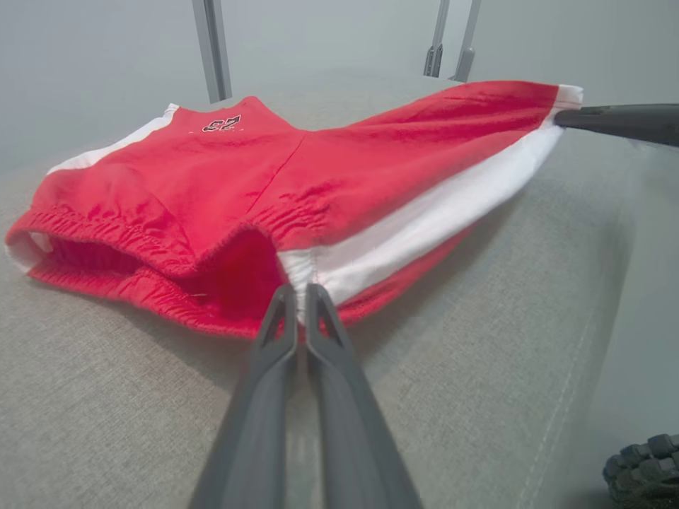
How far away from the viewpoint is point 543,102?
0.277 metres

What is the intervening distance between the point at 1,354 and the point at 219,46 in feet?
2.481

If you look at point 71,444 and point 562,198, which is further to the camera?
point 562,198

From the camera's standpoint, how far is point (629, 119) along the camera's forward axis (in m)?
0.241

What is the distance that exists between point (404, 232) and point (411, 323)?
6.6 cm

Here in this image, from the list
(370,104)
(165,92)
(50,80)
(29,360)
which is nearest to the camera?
(29,360)

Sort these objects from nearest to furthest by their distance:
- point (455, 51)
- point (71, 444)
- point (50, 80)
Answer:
point (71, 444)
point (50, 80)
point (455, 51)

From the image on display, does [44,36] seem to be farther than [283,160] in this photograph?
Yes

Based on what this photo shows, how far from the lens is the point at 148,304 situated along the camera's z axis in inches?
5.85

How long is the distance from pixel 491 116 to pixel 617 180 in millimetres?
161

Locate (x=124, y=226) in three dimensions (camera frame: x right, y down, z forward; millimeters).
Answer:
(-111, -15, 169)

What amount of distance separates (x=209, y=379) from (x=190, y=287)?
44 millimetres

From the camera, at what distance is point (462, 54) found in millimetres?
1215

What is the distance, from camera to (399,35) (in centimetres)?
113.4

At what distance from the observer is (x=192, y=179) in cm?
22.5

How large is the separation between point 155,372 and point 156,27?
692 millimetres

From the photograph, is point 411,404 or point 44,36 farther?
point 44,36

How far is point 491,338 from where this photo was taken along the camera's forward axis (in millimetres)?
191

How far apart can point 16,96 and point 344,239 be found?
0.647m

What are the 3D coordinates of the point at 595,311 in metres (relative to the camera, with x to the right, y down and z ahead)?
(0.155, 0.035, 0.221)

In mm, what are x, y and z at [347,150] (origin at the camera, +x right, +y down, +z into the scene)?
(6, -84, 289)

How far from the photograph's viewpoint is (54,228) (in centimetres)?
16.0

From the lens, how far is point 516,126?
0.280 meters
